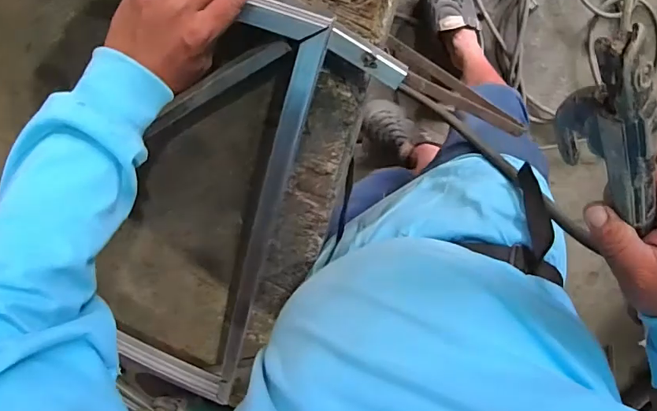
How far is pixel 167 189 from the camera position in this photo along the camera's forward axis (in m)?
0.58

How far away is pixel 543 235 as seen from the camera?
0.43m

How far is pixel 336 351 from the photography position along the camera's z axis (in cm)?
30.8

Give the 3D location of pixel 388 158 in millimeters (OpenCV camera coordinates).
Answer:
(160, -124, 1278)

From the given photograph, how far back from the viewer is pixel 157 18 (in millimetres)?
328

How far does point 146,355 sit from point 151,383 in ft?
0.78

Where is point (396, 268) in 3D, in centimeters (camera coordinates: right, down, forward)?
(5.0, 4.7, 35.9)

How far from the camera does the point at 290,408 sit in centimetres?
28.5

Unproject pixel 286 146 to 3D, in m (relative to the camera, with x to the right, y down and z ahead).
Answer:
(-0.038, -0.054, 0.439)

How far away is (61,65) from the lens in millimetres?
528

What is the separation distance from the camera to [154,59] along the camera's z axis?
0.34 meters

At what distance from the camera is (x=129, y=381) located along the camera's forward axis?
0.93m

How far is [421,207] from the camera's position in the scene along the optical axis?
51.3 centimetres

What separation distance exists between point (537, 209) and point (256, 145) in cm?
30.2
